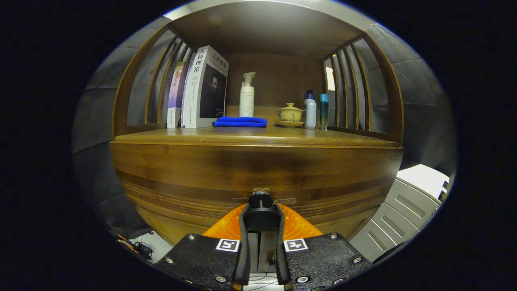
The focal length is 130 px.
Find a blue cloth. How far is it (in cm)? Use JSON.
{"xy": [225, 121], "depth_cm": 32.4}
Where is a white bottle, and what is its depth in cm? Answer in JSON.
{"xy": [246, 102], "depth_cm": 35.6}
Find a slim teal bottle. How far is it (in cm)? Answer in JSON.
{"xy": [324, 96], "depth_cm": 36.8}
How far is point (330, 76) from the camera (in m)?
0.39
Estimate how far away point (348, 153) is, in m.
0.14
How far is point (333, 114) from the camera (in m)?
0.43
